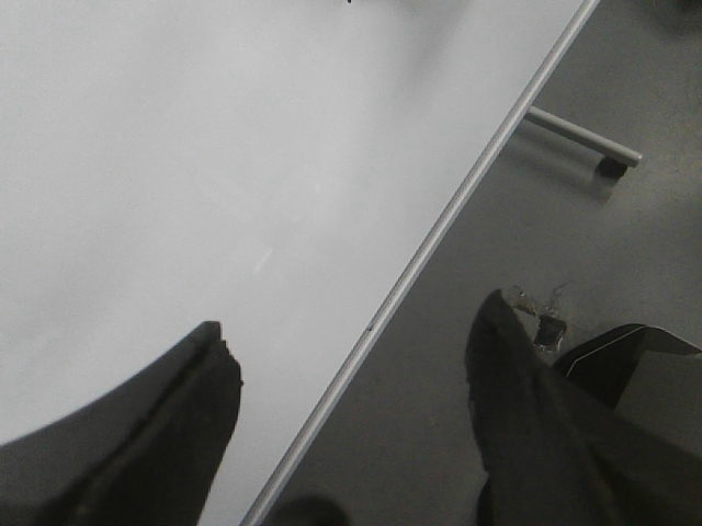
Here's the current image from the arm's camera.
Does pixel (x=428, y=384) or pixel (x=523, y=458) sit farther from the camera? It would be pixel (x=428, y=384).
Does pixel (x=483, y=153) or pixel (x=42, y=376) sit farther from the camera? It would be pixel (x=483, y=153).
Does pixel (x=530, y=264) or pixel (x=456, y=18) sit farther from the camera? It would be pixel (x=530, y=264).
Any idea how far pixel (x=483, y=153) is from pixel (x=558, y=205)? Around 29.8 in.
